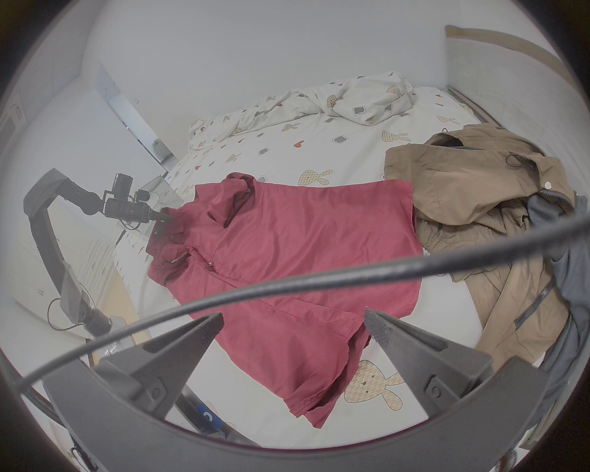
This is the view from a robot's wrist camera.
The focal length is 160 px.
please estimate depth for the spot at pixel 270,307
Give it in metres. Round it. Leave out the unit. Answer: 0.22
I'd like the distance from the camera to the spot at pixel 353,174. Give it in metres. Round it. Leave out the unit. Answer: 0.33
Give me the direct distance from the spot at pixel 270,307 to the spot at pixel 300,234. Give it in metres. Round it. Leave out the unit. Answer: 0.13
Which is closer to the camera if you compare the spot at pixel 251,354 and the spot at pixel 214,266? Answer: spot at pixel 251,354
camera distance: the spot at pixel 361,181 less than the spot at pixel 172,218? Reply YES or NO. Answer: YES
How far into the scene is the spot at pixel 300,234, counting from the camera? Give it in metres. Round it. Leave out the unit. Answer: 0.28
